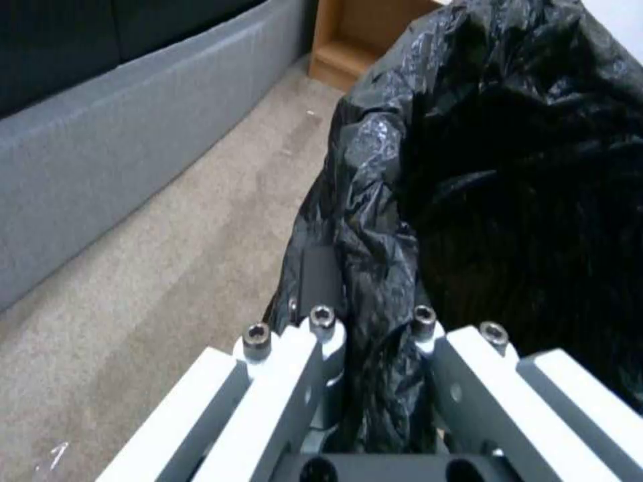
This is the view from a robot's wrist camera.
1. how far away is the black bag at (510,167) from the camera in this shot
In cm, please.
It's roughly 19.8cm from the lens.
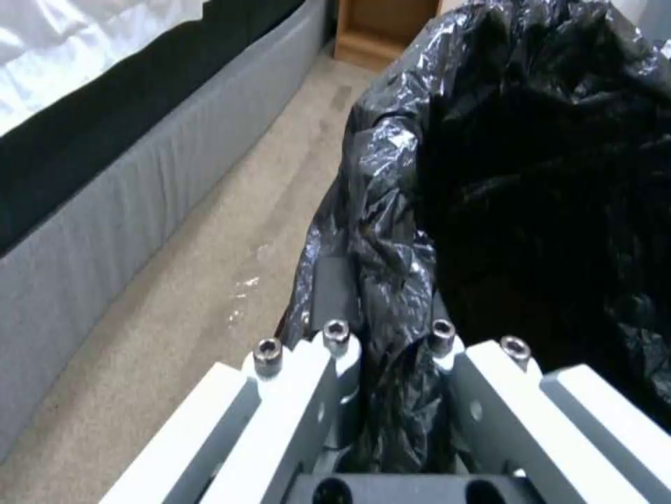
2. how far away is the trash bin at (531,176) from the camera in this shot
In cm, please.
It's roughly 19.8cm from the lens.
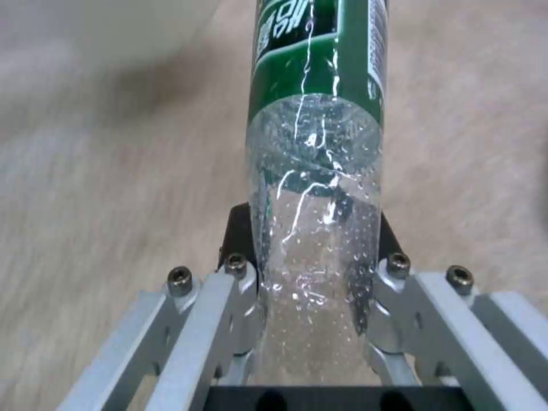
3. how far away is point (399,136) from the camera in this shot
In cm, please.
It's roughly 32.9cm from the lens.
